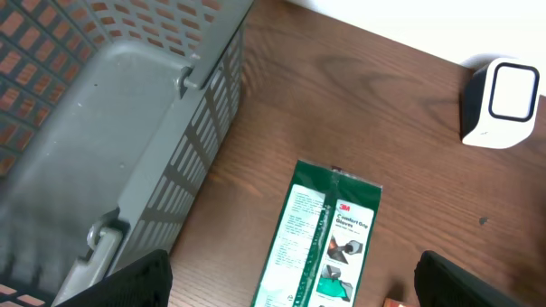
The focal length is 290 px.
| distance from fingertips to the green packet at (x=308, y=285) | 13 in |
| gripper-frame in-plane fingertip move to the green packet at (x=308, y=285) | right 1 in, down 10 in |
